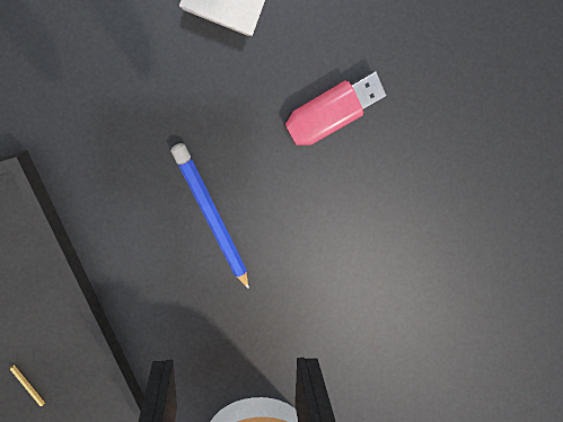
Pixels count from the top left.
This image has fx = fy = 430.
Question: Gripper aimed at the pencil, within 0.03 m? Return a boolean.
Answer: True

Question: Looking at the image, does the driver bit sit to the right of the end effector? Return a boolean.
Answer: False

Question: What forward advance puts the fingertips level with pixel (515, 203), in m? Round it. Digits only.
Answer: 0.12

